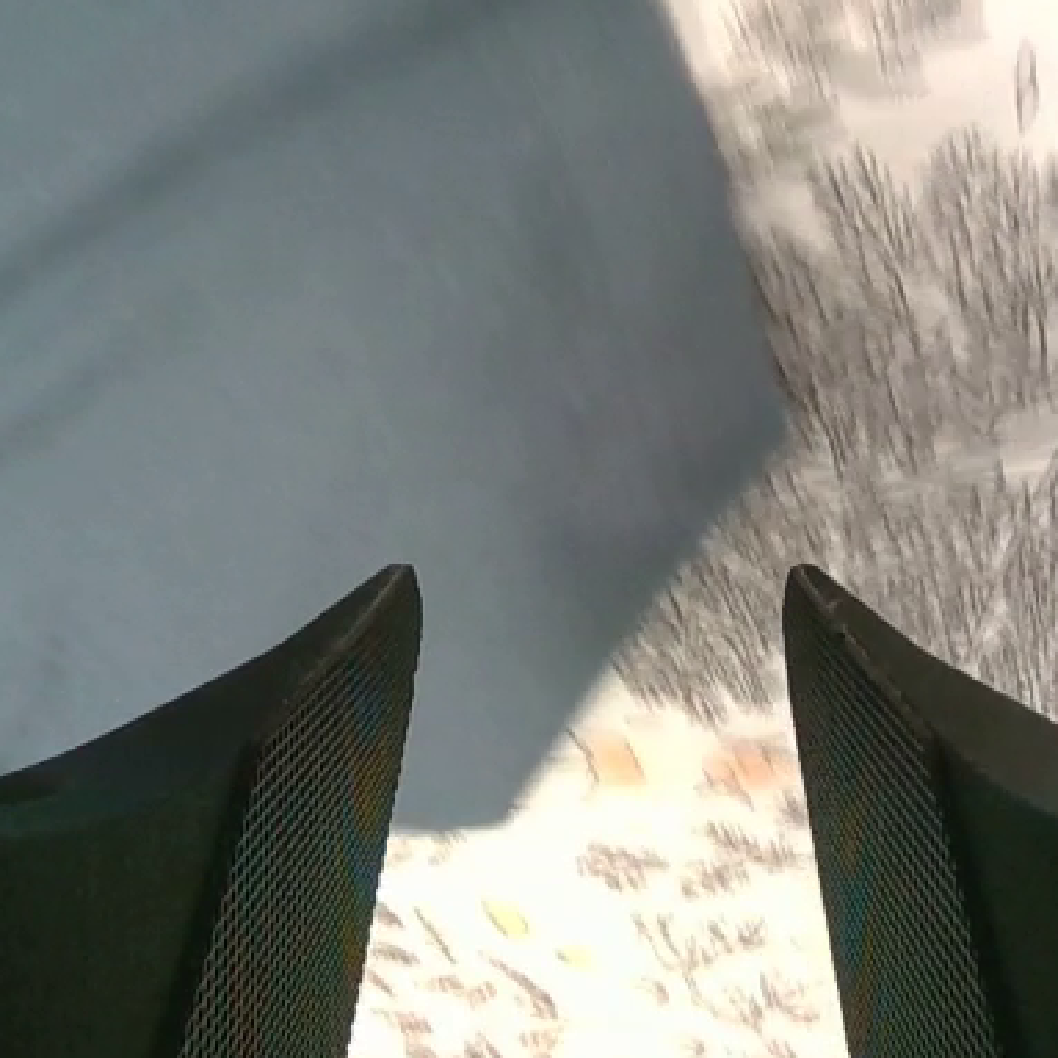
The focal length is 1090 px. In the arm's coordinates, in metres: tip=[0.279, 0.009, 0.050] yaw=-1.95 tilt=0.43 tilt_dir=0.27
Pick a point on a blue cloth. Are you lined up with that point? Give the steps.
Blue cloth: pixel (230, 236)
Spot straight below the gripper: (670, 437)
Offset right in the picture: about -0.079 m
Offset up in the picture: about 0.029 m
Picture right, in the arm's axes = (cos(yaw), sin(yaw)) = (cos(-1.95), sin(-1.95)) = (-0.370, -0.929)
Picture up, in the arm's axes = (-sin(yaw), cos(yaw)) = (0.929, -0.370)
Move = offset right * picture right + offset up * picture up = -0.079 * (-0.370, -0.929) + 0.029 * (0.929, -0.370) = (0.056, 0.063) m
Goal = tip + move = (0.279, 0.009) + (0.056, 0.063) = (0.335, 0.072) m
Distance to move = sqrt(0.056^2 + 0.063^2) = 0.084 m
Lined up (within 0.02 m)? 0.084 >= 0.02, so no
